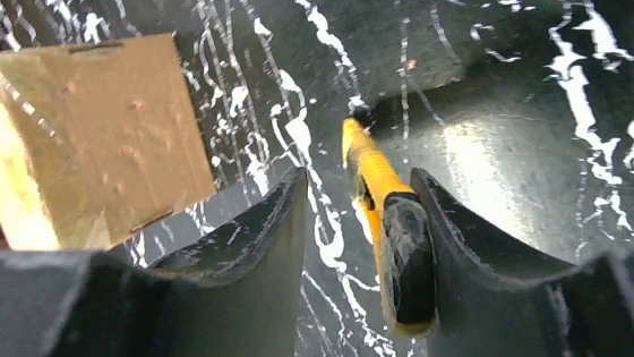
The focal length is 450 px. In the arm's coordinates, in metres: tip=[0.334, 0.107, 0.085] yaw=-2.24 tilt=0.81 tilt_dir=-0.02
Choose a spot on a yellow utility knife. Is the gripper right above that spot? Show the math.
Yellow utility knife: at (396, 215)
Spot straight below the gripper: (367, 179)
Gap right in the image ~ 0.028 m
Gap up in the image ~ 0.005 m (measured in the arm's xy plane; from this camera angle, the point appears below the landing spot)
Image right, in the arm's axes = (cos(yaw), sin(yaw)) = (cos(-2.24), sin(-2.24)) = (-0.620, -0.784)
Image up, in the arm's axes = (-sin(yaw), cos(yaw)) = (0.784, -0.620)
Move = gap right * image right + gap up * image up = 0.028 * (-0.620, -0.784) + 0.005 * (0.784, -0.620) = (-0.013, -0.025) m
New position = tip + move = (0.334, 0.107) + (-0.013, -0.025) = (0.321, 0.082) m
Distance to move = sqrt((-0.013)**2 + (-0.025)**2) = 0.028 m
Lined up (within 0.02 m)? 0.028 >= 0.02, so no
